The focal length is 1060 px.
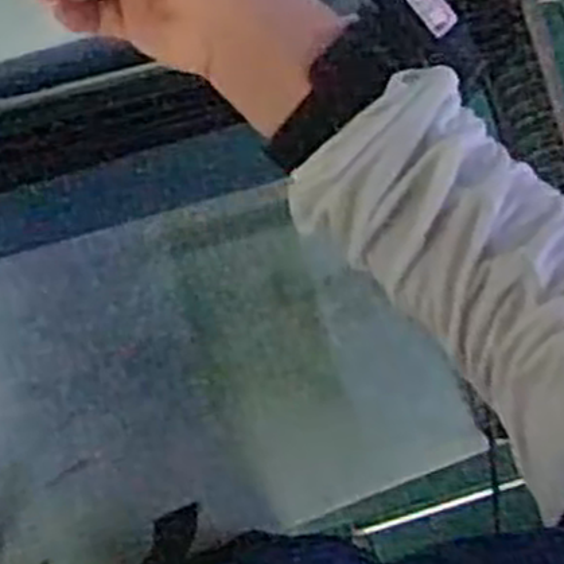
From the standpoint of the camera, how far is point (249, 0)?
47.1 cm

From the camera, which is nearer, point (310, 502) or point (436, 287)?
point (436, 287)

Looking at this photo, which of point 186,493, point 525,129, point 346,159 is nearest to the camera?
point 346,159

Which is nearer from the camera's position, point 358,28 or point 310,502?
point 358,28

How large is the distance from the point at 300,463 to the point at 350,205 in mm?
558

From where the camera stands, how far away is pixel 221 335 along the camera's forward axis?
3.338ft

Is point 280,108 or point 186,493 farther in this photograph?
point 186,493

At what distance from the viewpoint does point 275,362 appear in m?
1.012

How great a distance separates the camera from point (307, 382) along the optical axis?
3.304 ft

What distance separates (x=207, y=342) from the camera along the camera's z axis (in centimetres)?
101.7

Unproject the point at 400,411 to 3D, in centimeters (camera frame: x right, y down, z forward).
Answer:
(10.9, 11.9, 98.7)

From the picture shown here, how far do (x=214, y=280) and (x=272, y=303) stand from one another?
0.060 meters

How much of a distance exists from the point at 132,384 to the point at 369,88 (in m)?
0.562

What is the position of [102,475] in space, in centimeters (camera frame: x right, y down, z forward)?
(-16.9, 18.3, 99.4)

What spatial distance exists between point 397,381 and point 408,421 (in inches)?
1.50

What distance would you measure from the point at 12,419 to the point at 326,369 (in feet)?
0.978

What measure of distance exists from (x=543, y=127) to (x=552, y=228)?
0.406 m

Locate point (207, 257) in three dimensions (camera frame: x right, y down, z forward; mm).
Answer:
(-71, -23, 1018)

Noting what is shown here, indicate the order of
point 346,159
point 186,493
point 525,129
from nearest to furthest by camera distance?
point 346,159
point 525,129
point 186,493

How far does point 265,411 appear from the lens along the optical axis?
1.011m

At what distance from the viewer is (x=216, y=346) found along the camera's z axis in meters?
1.016

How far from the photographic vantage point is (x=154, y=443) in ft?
3.296

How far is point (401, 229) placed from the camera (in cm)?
48.7
